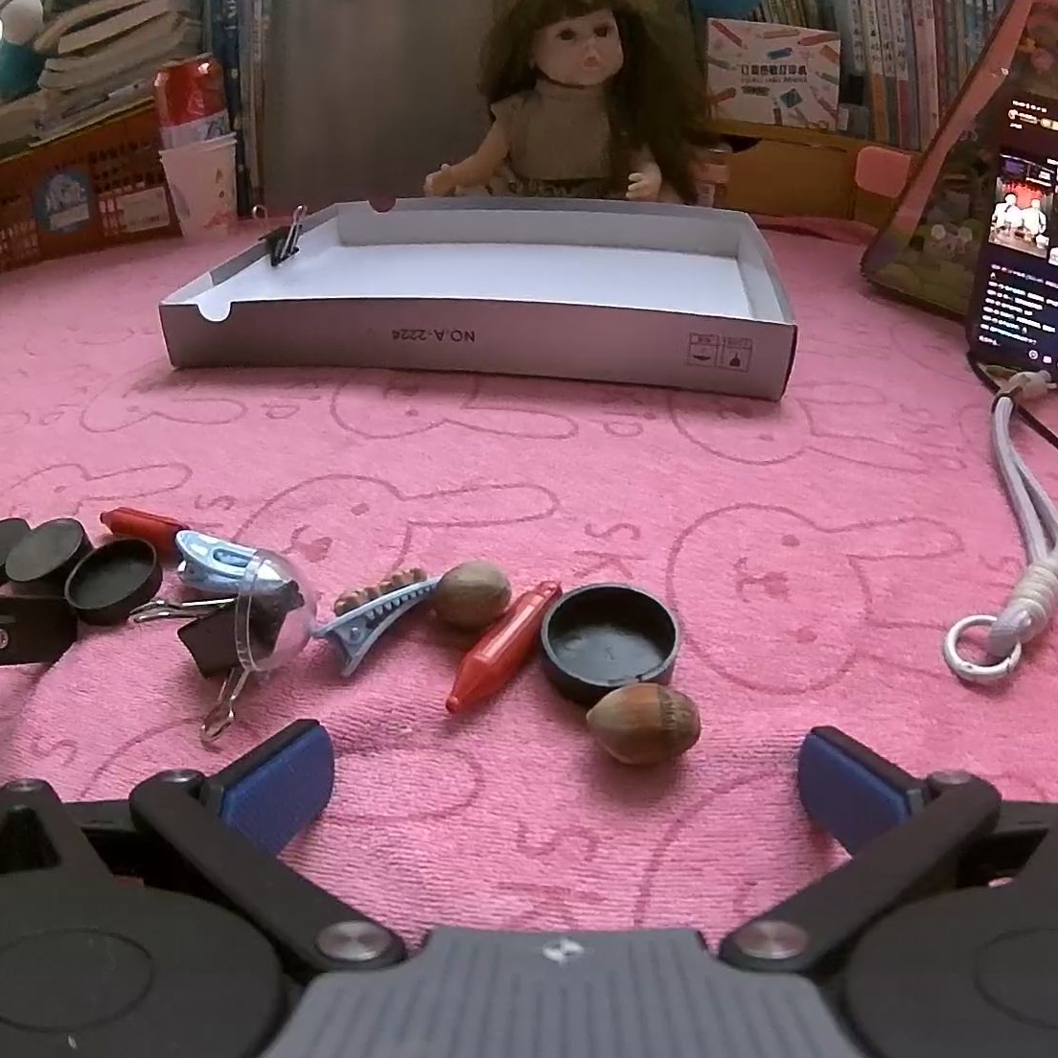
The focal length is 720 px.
[request] Suppose the arm on whichever side of the frame is closer handles the phone. Is that the left-side arm?
[reply] no
[request] Suppose a cable pulls the phone and the small brown nut located at (645, 724) toward the lens at the same speed. Does the phone arrive first?
[reply] no
[request] If y counts upward from the bottom of the image, does max(y of the small brown nut located at (645, 724), y of the phone) equal the y of the small brown nut located at (645, 724)?
[reply] no
[request] Suppose someone insists the phone is not closer to the camera than the small brown nut located at (645, 724). Are they wrong or right?
[reply] right
[request] Does nudging the phone on its left side, as the camera sees it, move it closer or farther, relative to the small brown nut located at (645, 724)?
[reply] farther
